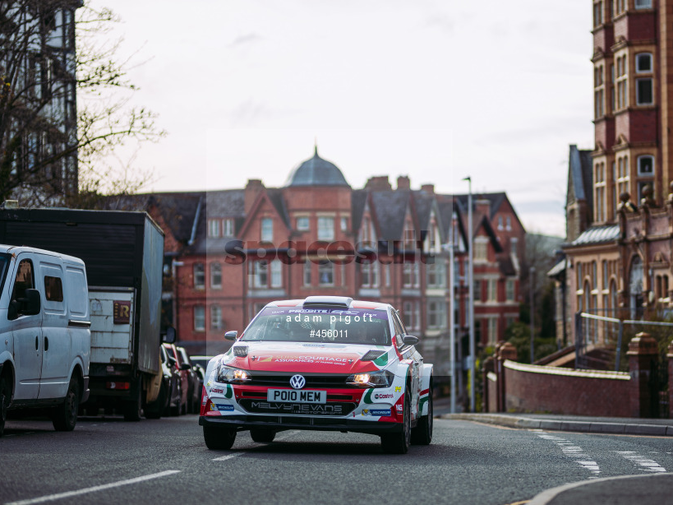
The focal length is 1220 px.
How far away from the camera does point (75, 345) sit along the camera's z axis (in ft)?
54.1

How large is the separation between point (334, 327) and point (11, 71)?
55.8 feet

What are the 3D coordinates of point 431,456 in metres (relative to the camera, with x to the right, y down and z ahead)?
(1.01, 2.16, 12.94)

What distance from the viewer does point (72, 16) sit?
28.5 metres

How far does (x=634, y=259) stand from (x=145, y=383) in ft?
80.4

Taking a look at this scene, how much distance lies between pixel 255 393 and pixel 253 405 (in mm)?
118

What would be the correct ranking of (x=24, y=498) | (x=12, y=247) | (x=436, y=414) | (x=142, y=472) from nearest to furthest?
(x=24, y=498) → (x=142, y=472) → (x=12, y=247) → (x=436, y=414)

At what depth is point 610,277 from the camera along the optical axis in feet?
152

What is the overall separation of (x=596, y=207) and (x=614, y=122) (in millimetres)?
4058

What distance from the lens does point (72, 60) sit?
27513 millimetres

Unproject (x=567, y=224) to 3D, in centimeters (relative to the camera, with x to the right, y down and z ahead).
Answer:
(1136, -135, 6010)

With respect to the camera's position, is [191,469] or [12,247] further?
[12,247]

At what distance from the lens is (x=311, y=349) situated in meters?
12.8

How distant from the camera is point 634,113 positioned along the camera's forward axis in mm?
43718

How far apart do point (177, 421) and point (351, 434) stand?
16.7ft

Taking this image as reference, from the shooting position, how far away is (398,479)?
10120 mm

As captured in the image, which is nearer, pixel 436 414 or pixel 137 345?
pixel 137 345

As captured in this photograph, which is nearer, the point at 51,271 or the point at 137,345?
the point at 51,271

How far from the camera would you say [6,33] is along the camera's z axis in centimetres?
2652

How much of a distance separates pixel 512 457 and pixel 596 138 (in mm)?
35674

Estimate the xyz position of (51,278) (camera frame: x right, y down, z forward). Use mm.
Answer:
(-3649, 331, 15589)

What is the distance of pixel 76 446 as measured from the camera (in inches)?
516

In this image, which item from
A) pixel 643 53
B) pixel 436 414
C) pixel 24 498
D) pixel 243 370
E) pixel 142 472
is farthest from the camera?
pixel 436 414
